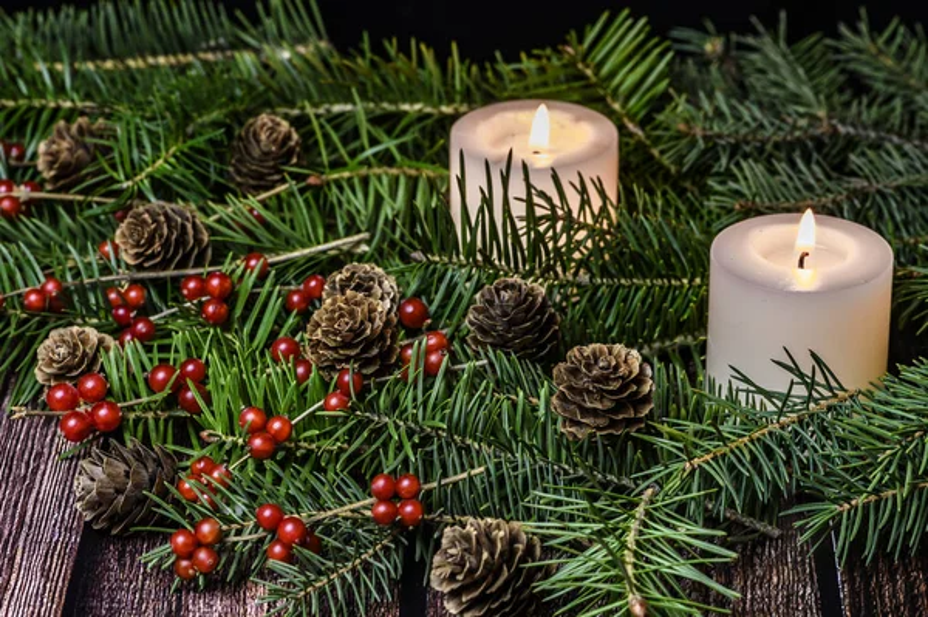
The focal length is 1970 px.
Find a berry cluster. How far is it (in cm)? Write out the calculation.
Pixel: (286, 534)
Endpoints: (257, 511), (317, 554)
Span in the image = √((317 - 257)² + (554 - 511)²) = 74 px
Actual span ≈ 2.5 cm
Depth = focal length × actual span / span in the image = 1970 × 2.5 / 74 = 66.6 cm
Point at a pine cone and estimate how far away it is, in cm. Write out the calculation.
Pixel: (122, 484)
Endpoints: (78, 509), (172, 456)
Span in the image = √((172 - 78)² + (509 - 456)²) = 108 px
Actual span ≈ 3.9 cm
Depth = focal length × actual span / span in the image = 1970 × 3.9 / 108 = 71.1 cm
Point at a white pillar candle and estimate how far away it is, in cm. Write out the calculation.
Pixel: (798, 300)
Endpoints: (709, 308), (891, 291)
Span in the image = √((891 - 709)² + (308 - 291)²) = 183 px
Actual span ≈ 6.6 cm
Depth = focal length × actual span / span in the image = 1970 × 6.6 / 183 = 71.0 cm
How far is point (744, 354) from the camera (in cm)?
71.4
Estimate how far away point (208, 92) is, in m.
0.884
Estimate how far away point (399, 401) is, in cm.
72.4
